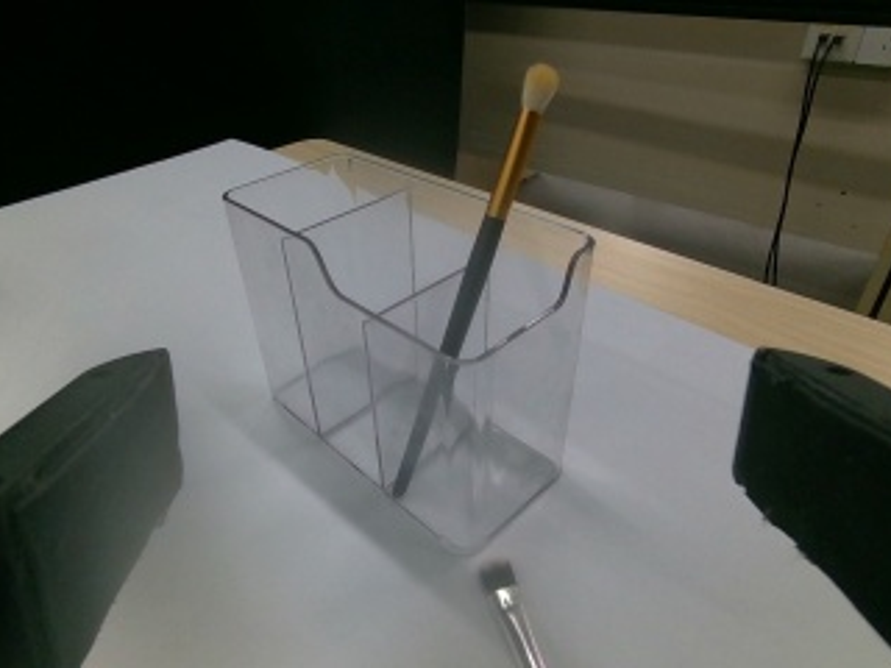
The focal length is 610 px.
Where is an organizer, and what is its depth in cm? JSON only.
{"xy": [352, 229], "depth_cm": 22.3}
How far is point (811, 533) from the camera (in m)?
0.08
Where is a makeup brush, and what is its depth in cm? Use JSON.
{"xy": [541, 82], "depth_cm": 18.5}
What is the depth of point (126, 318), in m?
0.35
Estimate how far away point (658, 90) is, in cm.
131.9
